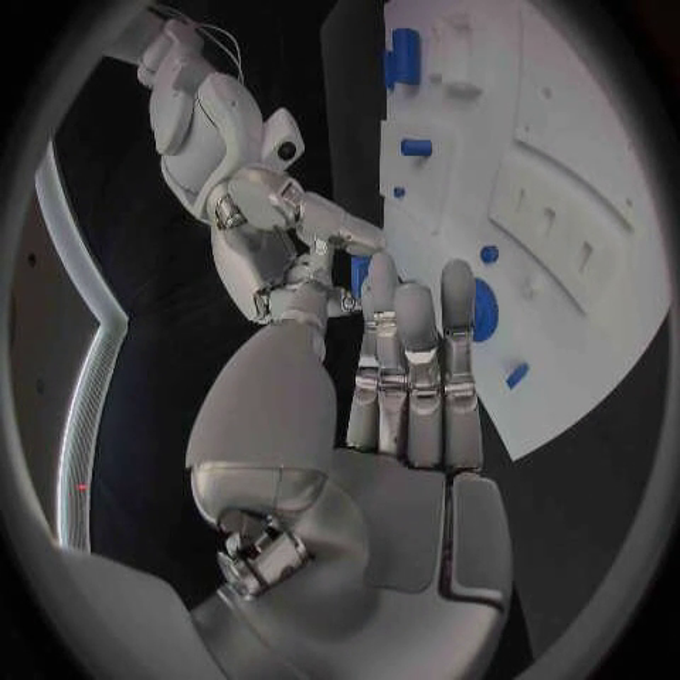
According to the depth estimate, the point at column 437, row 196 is 19 cm from the camera.
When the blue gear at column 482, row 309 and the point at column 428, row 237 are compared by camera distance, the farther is the point at column 428, row 237.
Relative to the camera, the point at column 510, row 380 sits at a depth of 14 cm.
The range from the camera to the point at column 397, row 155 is 22 cm.
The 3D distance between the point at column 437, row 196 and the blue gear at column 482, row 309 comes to 11 cm.
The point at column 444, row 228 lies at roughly 20 cm from the camera.
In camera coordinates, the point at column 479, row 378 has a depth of 21 cm.
